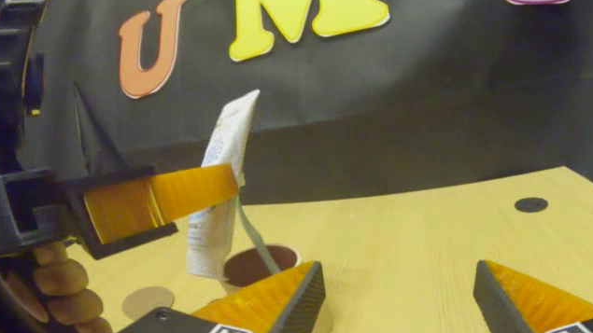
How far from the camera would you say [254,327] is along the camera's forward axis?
0.311 feet

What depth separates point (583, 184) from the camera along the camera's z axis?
1.015ft

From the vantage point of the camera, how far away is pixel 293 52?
53.9cm

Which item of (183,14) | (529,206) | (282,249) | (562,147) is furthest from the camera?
(183,14)

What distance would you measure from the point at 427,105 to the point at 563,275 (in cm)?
37.2

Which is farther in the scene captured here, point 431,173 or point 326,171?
point 326,171

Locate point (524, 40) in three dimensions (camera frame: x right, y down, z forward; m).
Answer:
(0.360, -0.240, 0.343)

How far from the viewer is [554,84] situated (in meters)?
0.347

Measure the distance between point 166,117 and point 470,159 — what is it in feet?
2.229

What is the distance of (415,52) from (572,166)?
0.397 meters

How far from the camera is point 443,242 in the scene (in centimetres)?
32.7

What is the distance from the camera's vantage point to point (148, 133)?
2.348 feet

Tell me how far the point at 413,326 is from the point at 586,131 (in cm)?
49.8

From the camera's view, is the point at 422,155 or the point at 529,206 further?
the point at 422,155

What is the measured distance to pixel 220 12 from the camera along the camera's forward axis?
1.918ft

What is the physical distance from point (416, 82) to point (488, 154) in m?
0.198

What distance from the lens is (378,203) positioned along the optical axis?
0.501 metres

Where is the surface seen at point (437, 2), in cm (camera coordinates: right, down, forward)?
(21.7, -31.9, 39.2)

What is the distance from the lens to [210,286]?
14.15 inches

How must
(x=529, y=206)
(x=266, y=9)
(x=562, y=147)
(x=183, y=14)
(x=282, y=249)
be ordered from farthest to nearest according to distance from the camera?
1. (x=183, y=14)
2. (x=266, y=9)
3. (x=562, y=147)
4. (x=529, y=206)
5. (x=282, y=249)

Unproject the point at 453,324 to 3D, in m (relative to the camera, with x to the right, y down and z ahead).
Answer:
(0.119, 0.162, 0.200)

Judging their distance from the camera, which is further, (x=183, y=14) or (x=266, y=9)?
(x=183, y=14)

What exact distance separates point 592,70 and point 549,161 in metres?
0.220
